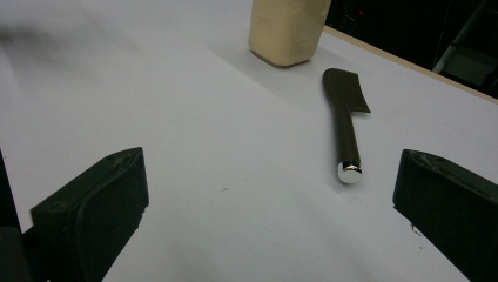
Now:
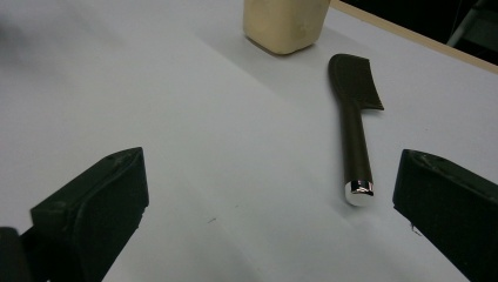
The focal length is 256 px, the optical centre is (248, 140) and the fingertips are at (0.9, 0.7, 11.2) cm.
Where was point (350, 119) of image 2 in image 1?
[341, 118]
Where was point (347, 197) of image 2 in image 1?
[339, 176]
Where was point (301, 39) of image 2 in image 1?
[299, 54]
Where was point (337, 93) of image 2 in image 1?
[330, 98]
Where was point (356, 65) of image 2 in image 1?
[346, 77]
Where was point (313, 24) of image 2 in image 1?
[309, 42]
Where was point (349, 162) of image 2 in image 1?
[341, 148]
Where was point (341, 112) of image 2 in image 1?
[333, 112]
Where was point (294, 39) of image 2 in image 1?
[293, 53]
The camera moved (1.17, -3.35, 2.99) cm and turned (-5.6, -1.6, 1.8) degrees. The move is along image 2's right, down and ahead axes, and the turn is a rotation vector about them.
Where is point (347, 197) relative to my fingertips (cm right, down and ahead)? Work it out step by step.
Match in image 1: (339, 176)
Lens distortion: small
Corrected for the turn = (339, 176) rotated by (5.6, 1.6, -1.8) degrees = (347, 148)
Parallax in y = 148 - 197 = -49 px
Pixels from centre = 148 - 140 = 8 px
Depth = (focal length * move down - pixels from centre * move ahead) / parallax = (256 * (-3.35) - 8 * 2.99) / (-49) = (-857.6 - 23.92) / (-49) = -881.52 / (-49) = 18.0 cm
Right of the camera = (x - centre x) * depth / focal length = (347 - 248) * 18.0 / 256 = 7.0 cm
Down from the camera = (y - centre y) * depth / focal length = (197 - 140) * 18.0 / 256 = 4.0 cm
Offset = (right, down, depth) - fingertips = (7.0, 4.0, 18.0) - (0.9, 0.7, 11.2) = (6.1, 3.3, 6.8) cm
Between the fingers? no
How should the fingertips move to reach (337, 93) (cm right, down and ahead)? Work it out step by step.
Match in image 1: (330, 98)
Lens distortion: small
Corrected for the turn = (330, 98) rotated by (5.6, 1.6, -1.8) degrees = (338, 68)
Parallax in y = 68 - 93 = -25 px
Pixels from centre = 68 - 140 = -72 px
Depth = (focal length * move down - pixels from centre * move ahead) / parallax = (256 * (-3.35) - (-72) * 2.99) / (-25) = (-857.6 - (-215.28)) / (-25) = -642.32 / (-25) = 25.7 cm
Right of the camera = (x - centre x) * depth / focal length = (337 - 248) * 25.7 / 256 = 8.9 cm
Down from the camera = (y - centre y) * depth / focal length = (93 - 140) * 25.7 / 256 = -4.7 cm
Offset = (right, down, depth) - fingertips = (8.9, -4.7, 25.7) - (0.9, 0.7, 11.2) = (8.0, -5.4, 14.5) cm
Between the fingers? no
